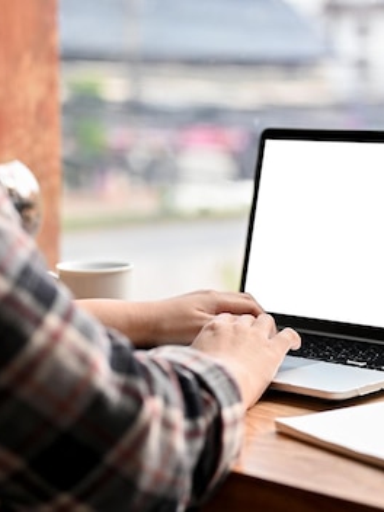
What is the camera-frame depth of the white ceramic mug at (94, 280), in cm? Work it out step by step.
Edge pixels: (59, 278), (130, 279)
Real span parallel to the image plane ≈ 9.5 cm
Span in pixels = √((130 - 59)² + (279 - 278)²) = 71 px
Focal length ≈ 1080 px
Distance from the camera = focal length · real span / span in pixels = 1080 · 9.5 / 71 = 144.5 cm
